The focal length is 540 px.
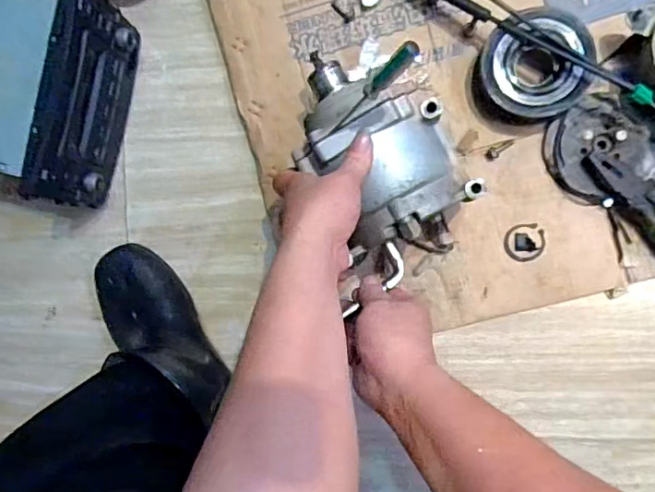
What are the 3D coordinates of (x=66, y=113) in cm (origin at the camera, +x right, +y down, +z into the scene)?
(-25.9, -13.2, 51.6)

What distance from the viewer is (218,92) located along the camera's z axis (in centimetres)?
61.6

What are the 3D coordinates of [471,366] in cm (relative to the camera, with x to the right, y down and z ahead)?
(15.1, 12.7, 57.7)

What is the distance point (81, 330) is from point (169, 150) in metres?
0.256

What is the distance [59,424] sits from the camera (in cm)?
35.0

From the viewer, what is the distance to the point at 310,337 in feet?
1.101

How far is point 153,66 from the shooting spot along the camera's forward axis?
0.622 meters

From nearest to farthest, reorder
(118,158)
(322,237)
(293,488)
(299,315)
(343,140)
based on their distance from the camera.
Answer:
(293,488) → (299,315) → (322,237) → (343,140) → (118,158)

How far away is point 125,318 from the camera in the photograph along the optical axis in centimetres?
57.3

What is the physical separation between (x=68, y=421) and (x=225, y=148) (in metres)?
0.352

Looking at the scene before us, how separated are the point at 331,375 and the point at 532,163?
0.362 meters

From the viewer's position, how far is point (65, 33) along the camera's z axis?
503 millimetres

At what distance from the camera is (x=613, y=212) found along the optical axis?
1.876 ft

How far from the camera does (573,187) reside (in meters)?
0.570

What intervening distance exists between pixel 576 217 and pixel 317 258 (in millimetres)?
329

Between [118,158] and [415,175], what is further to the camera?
[118,158]

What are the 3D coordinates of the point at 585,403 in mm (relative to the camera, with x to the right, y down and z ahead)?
(267, 165, 579)

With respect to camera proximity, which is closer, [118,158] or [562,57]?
[562,57]

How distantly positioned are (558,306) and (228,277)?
13.94 inches

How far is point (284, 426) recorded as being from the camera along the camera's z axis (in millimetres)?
285

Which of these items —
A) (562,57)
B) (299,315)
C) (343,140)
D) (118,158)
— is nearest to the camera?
(299,315)

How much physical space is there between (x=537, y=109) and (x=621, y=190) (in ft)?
0.369
